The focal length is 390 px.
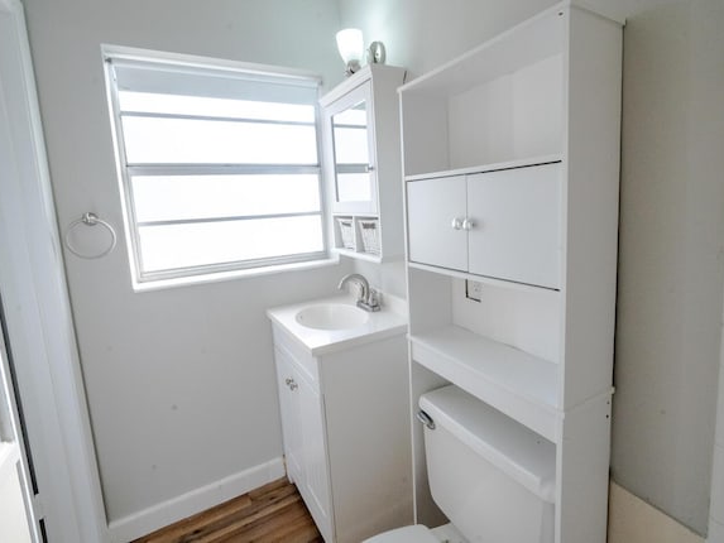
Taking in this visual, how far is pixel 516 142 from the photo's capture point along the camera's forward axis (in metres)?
1.16

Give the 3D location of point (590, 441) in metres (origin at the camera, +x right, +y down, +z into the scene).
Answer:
(0.56, 0.42, 0.93)

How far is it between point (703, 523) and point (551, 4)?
50.9 inches

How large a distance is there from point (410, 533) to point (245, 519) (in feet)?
3.44

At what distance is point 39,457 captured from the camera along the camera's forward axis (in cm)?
151

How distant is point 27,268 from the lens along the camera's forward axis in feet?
4.63

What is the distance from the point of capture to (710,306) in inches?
30.3

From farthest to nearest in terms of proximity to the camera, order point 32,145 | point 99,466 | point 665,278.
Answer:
point 99,466 → point 32,145 → point 665,278

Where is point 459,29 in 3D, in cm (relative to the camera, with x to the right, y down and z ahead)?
(34, -84, 133)

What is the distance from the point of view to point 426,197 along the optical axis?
4.10 ft

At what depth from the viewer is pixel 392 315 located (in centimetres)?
186

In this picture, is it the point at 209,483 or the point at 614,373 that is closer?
the point at 614,373

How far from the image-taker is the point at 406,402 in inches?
67.1

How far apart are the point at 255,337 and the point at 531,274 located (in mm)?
1516

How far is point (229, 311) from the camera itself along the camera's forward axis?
1.97m

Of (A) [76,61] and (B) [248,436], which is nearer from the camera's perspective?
(A) [76,61]

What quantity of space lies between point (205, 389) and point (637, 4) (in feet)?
6.98

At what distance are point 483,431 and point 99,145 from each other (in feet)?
6.04

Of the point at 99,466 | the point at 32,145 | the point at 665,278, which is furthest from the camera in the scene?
the point at 99,466

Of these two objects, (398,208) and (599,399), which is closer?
(599,399)

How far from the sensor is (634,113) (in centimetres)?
85

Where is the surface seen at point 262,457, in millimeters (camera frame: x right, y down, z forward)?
(-537, 1008, 2110)

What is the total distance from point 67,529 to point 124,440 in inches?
13.9
